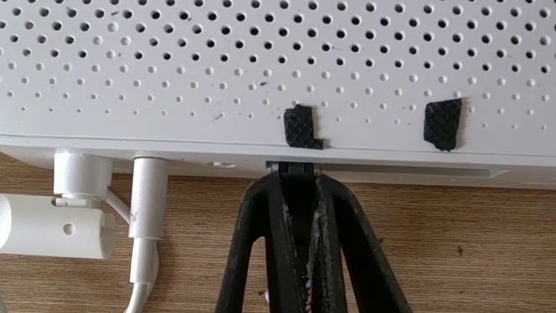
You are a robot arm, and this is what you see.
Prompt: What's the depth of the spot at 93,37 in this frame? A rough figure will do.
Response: 5 inches

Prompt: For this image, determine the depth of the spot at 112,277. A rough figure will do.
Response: 6 inches

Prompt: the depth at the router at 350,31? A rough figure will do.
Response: 5 inches

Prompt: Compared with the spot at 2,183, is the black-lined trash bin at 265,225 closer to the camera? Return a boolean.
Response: No black-lined trash bin in view, so I can't say.

